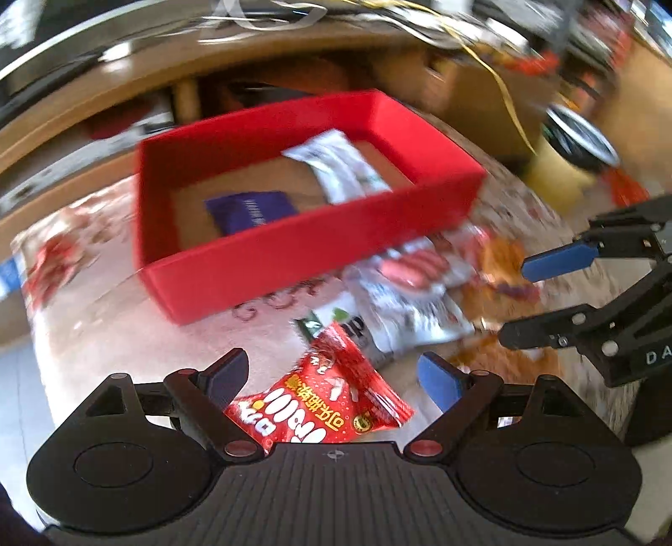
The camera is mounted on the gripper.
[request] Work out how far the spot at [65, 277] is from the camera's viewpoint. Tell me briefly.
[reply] 0.222m or so.
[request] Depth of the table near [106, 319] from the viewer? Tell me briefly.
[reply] Close to 0.205m.
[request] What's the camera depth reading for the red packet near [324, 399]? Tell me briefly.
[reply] Looks like 0.167m.
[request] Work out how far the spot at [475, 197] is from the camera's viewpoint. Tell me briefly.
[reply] About 0.266m.
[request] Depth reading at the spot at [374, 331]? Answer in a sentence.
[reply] The camera is 0.192m from the spot at [374, 331].
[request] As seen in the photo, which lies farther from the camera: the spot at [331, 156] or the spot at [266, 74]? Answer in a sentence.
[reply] The spot at [266, 74] is more distant.
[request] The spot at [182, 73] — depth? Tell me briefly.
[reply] 0.239m.
